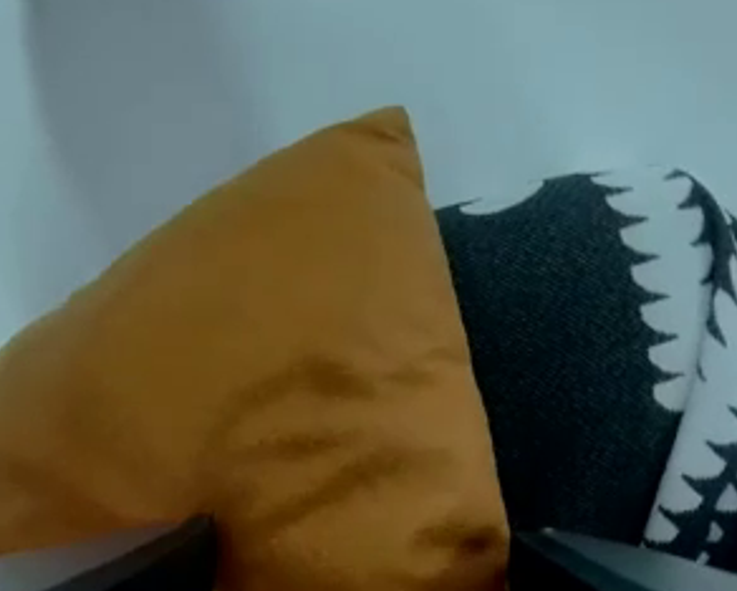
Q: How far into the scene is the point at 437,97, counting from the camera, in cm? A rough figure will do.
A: About 28 centimetres.
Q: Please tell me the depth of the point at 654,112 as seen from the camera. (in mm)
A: It's about 236 millimetres away.
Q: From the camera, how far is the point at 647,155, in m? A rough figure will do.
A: Somewhere near 0.25 metres.
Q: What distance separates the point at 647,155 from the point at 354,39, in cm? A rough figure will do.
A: Best guess: 24 centimetres.
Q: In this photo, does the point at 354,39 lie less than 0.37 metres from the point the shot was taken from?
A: yes
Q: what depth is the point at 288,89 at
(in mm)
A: Close to 304 millimetres.
